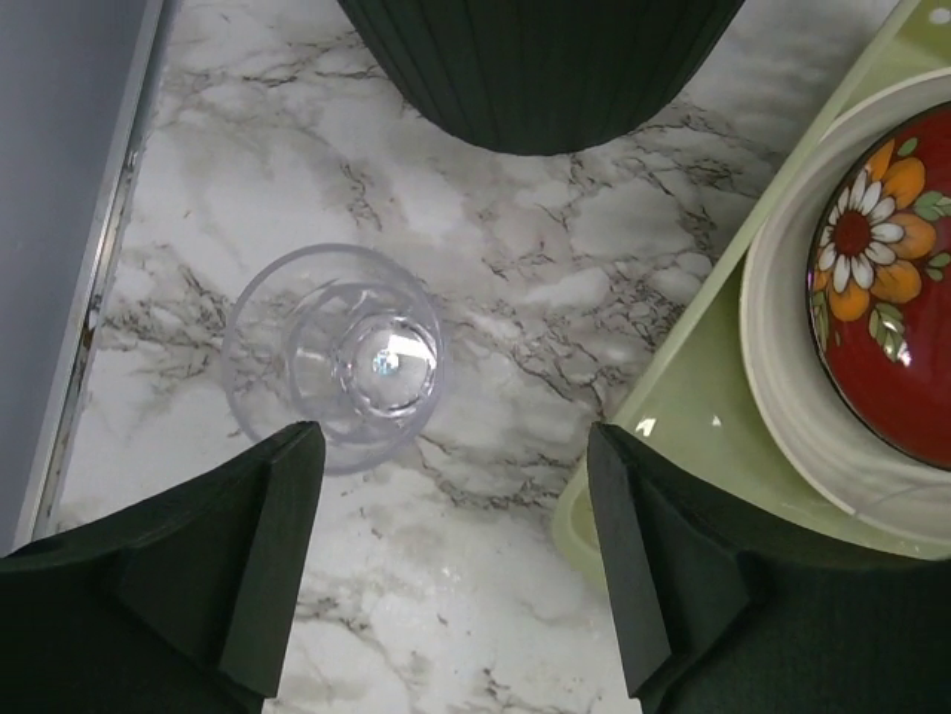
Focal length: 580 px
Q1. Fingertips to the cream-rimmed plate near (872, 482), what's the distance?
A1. Distance is 212 mm.

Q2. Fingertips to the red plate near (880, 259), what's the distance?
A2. Distance is 221 mm.

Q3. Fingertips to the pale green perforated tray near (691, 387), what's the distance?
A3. Distance is 172 mm.

